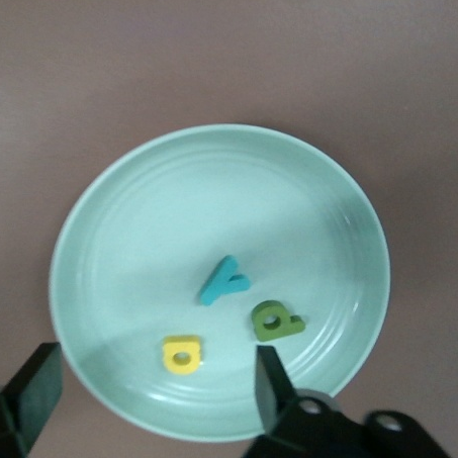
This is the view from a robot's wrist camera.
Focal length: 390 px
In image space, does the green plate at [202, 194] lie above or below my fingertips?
Above.
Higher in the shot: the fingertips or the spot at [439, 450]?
The fingertips.
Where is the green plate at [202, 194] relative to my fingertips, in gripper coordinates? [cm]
Right 2.1 centimetres, up 6.4 centimetres and forward 7.8 centimetres.
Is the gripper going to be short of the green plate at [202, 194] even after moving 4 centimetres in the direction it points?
Yes.
